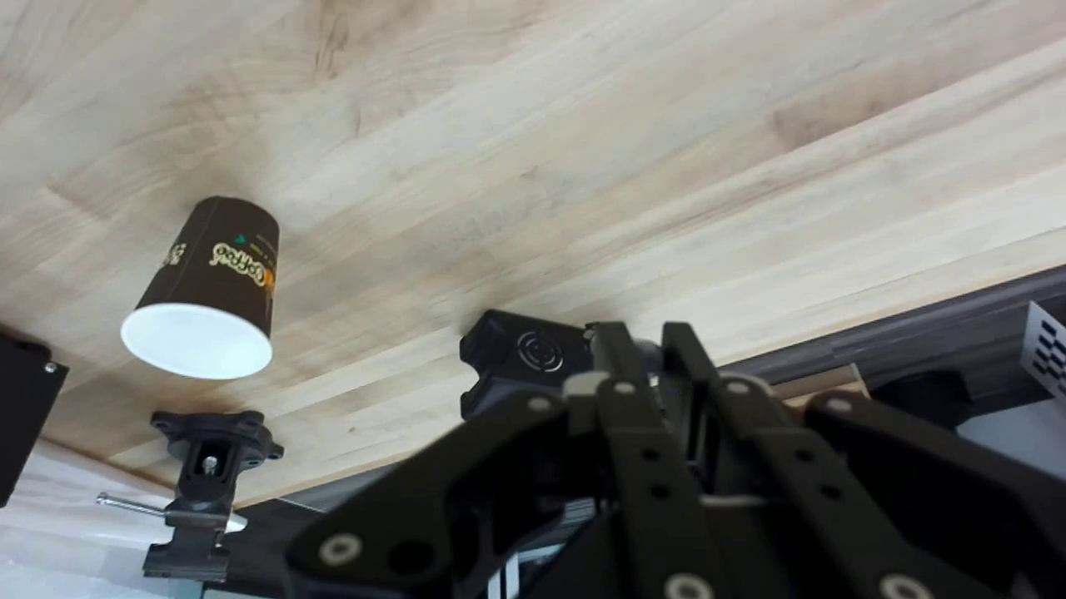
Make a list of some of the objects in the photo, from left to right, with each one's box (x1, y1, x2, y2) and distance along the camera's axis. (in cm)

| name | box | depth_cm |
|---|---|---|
| brown paper coffee cup | [121, 196, 279, 379] | 37.4 |
| black metal clamp | [143, 411, 284, 582] | 69.1 |

